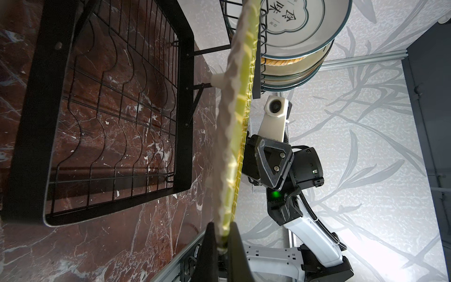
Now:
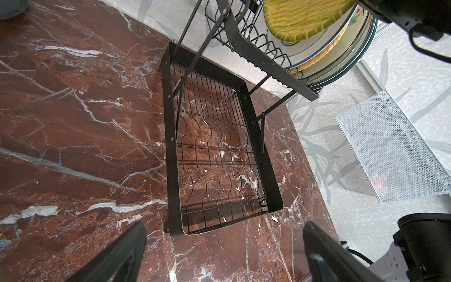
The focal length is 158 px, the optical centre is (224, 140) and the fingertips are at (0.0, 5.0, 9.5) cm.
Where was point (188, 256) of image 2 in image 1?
[37, 248]
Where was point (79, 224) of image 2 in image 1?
out of view
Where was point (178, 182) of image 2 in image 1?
[55, 127]
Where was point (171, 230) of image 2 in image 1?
[7, 211]
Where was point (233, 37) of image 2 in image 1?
out of view
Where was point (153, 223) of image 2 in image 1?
out of view
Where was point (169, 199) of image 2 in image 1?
[15, 152]
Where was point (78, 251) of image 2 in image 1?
out of view
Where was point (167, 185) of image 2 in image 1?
[18, 125]
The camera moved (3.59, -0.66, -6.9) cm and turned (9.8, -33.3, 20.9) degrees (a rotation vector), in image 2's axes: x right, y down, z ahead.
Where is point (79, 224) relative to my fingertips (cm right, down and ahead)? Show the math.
Match in image 1: out of view, so can't triangulate
Depth ≈ 21.8 cm
Right of the camera ≈ -20.1 cm
Down from the camera ≈ 10.9 cm
Offset = (right, down, depth) - fingertips = (-20.1, 10.9, 21.8) - (0.0, 5.0, 9.5) = (-20.1, 5.9, 12.3) cm
Would the fingertips close on that exact spot? no
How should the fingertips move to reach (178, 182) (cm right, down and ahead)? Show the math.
Match in image 1: (55, 127)
Lens distortion: small
Corrected for the turn = (55, 127) rotated by (-9.8, 33.3, -20.9) degrees = (191, 184)
Parallax in x = 191 - 178 = 13 px
Pixels from centre = 191 - 224 = -33 px
Depth = (focal length · move right - pixels from centre · move ahead) / parallax = (158 · 3.59 - (-33) · (-6.9)) / 13 = (567.22 - 227.7) / 13 = 339.52 / 13 = 26.1 cm
Right of the camera ≈ -7.6 cm
Down from the camera ≈ 6.6 cm
Offset = (right, down, depth) - fingertips = (-7.6, 6.6, 26.1) - (0.0, 5.0, 9.5) = (-7.6, 1.6, 16.6) cm
Would the fingertips close on that exact spot? no
